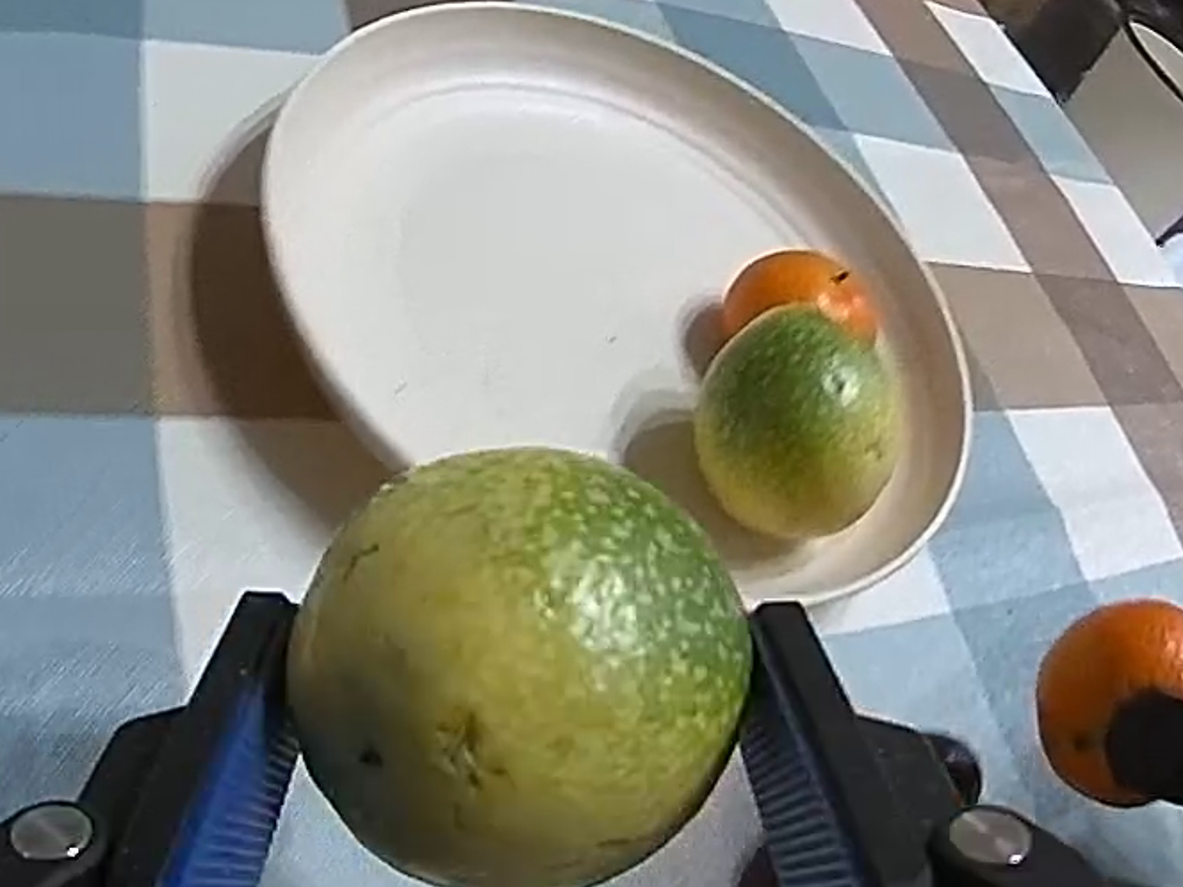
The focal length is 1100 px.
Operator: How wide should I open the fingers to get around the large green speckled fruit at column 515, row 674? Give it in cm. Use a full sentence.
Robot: The physical width of the large green speckled fruit at column 515, row 674 comes out to 4.3 cm.
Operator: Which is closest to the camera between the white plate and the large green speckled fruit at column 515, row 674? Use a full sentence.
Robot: Of the white plate and the large green speckled fruit at column 515, row 674, nearest the camera position is the large green speckled fruit.
